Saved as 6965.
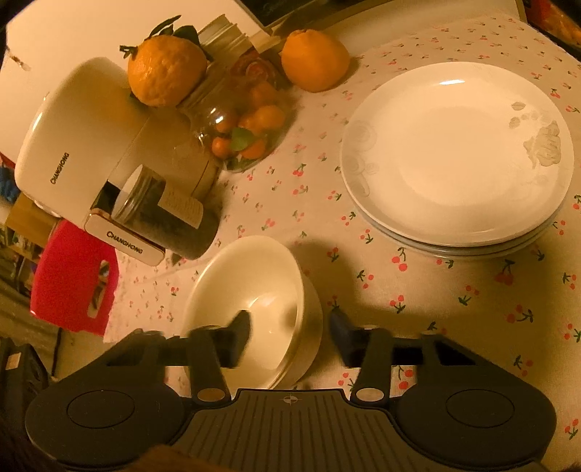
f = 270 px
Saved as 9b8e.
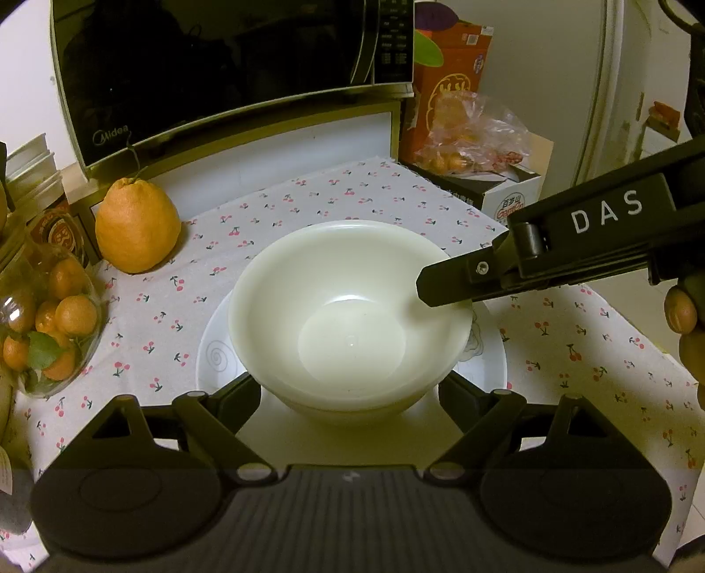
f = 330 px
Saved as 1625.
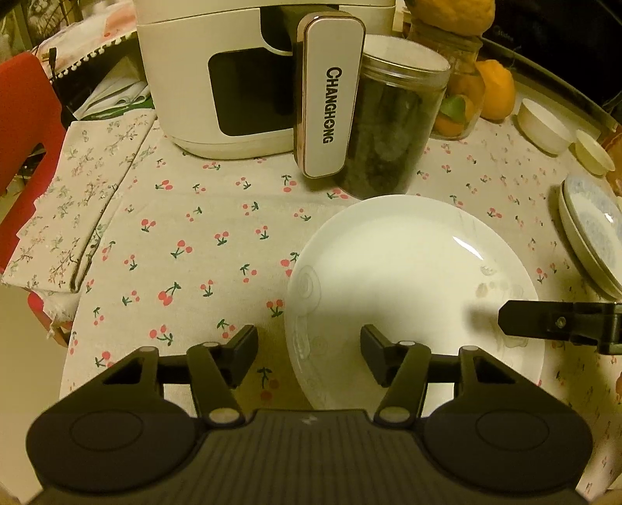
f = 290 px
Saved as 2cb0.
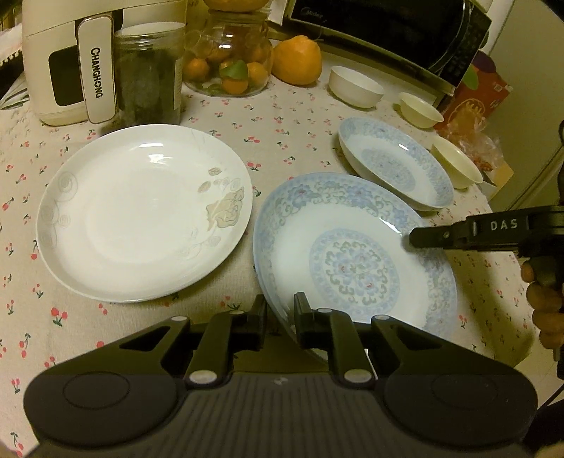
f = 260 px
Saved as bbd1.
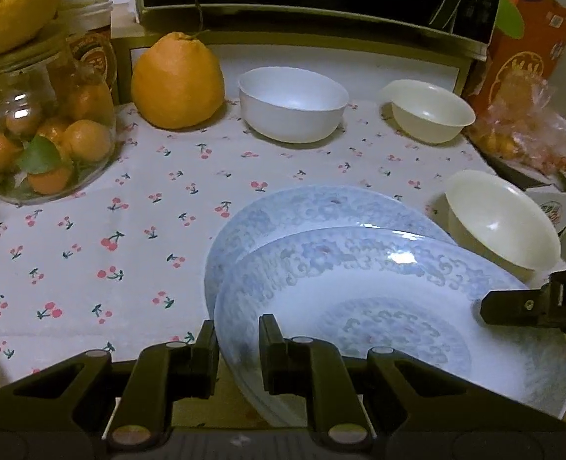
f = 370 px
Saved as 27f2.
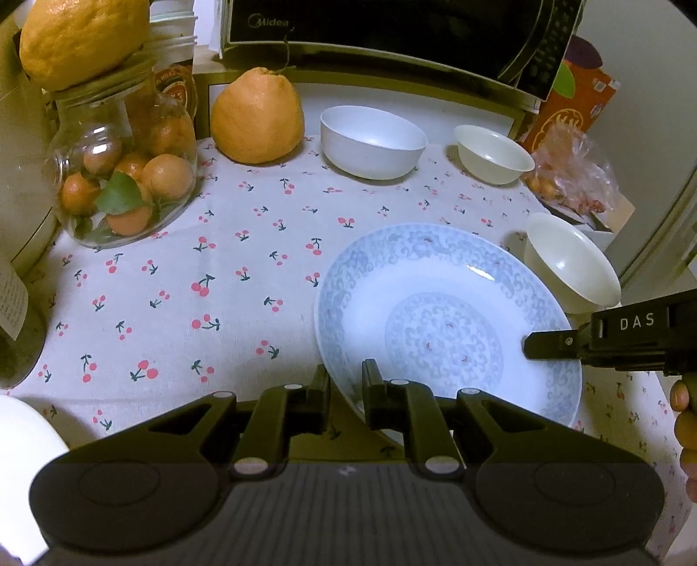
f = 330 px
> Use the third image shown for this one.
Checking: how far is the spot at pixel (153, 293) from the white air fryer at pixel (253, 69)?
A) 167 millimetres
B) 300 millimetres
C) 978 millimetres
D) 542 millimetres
A) 167 millimetres
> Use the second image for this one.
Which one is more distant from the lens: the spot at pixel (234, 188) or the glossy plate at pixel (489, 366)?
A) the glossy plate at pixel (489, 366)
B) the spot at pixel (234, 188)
B) the spot at pixel (234, 188)
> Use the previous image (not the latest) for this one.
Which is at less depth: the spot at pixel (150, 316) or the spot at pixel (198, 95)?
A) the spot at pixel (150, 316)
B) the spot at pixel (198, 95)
A) the spot at pixel (150, 316)
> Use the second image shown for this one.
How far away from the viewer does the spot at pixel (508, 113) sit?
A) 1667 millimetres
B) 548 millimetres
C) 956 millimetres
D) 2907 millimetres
B) 548 millimetres
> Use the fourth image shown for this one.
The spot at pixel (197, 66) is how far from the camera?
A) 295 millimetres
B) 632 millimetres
A) 295 millimetres
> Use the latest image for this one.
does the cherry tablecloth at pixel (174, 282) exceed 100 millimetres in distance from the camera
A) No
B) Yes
B) Yes
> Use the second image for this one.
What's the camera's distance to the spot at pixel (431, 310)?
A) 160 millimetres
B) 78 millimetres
A) 160 millimetres
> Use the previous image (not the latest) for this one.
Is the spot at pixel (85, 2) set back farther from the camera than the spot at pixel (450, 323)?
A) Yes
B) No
A) Yes
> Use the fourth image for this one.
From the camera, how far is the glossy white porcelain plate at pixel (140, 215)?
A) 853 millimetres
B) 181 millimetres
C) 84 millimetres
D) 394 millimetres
B) 181 millimetres
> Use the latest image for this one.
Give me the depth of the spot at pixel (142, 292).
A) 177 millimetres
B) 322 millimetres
A) 177 millimetres
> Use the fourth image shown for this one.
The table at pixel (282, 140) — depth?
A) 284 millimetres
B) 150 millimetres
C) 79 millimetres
A) 284 millimetres
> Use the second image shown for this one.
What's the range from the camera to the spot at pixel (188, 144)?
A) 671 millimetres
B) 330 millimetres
B) 330 millimetres
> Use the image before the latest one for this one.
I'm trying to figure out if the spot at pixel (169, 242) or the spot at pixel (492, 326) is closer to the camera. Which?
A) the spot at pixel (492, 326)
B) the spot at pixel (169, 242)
A) the spot at pixel (492, 326)
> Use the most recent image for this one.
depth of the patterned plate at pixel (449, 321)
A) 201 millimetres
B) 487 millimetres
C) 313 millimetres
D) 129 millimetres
A) 201 millimetres
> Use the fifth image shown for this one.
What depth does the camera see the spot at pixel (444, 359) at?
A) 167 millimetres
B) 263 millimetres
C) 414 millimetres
A) 167 millimetres
